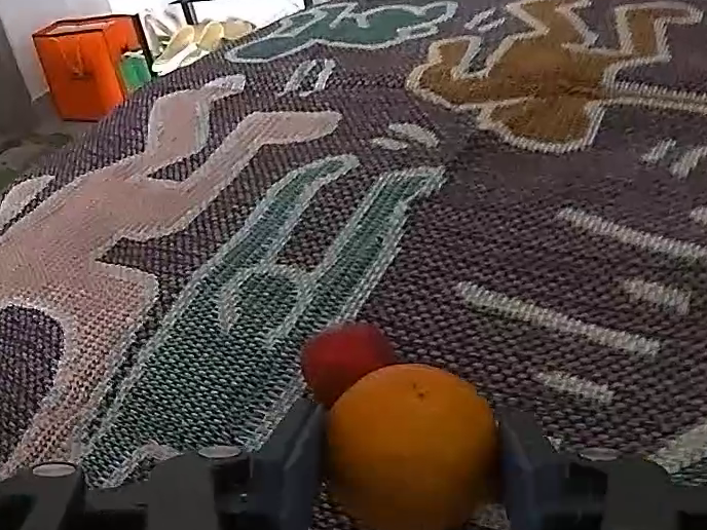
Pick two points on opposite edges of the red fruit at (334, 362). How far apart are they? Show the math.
Physical size ≈ 2.2 cm
Edges: (306, 381), (380, 332)
Size in pixels = √((380 − 306)² + (381 − 332)²) = 89 px
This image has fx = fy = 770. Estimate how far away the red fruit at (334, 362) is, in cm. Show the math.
Distance = focal length × physical size / size in pixels = 770 × 2.2 / 89 = 19.0 cm
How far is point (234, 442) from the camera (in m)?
0.193
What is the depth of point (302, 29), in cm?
46.3
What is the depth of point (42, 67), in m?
2.363
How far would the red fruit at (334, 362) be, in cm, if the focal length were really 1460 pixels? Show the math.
Distance = focal length × physical size / size in pixels = 1460 × 2.2 / 89 = 36.1 cm
